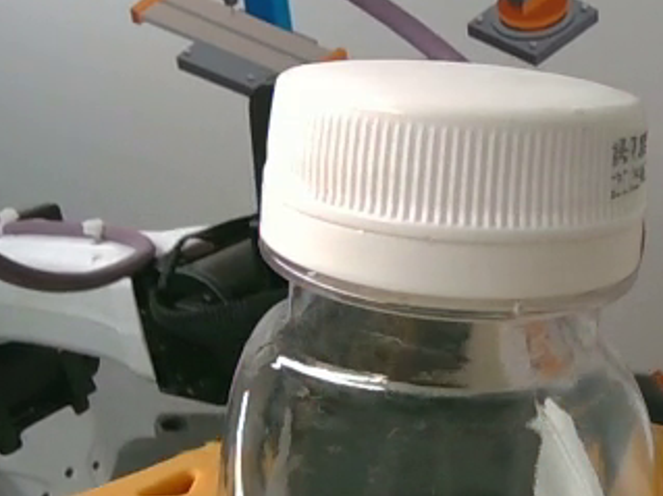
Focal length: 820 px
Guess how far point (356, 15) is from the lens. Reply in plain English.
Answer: 28.4 inches from the camera.
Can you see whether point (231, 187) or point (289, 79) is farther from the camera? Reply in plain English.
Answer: Looks like point (231, 187).
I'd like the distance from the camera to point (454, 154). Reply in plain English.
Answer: It's 2.7 inches away.
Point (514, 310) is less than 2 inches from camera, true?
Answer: No.
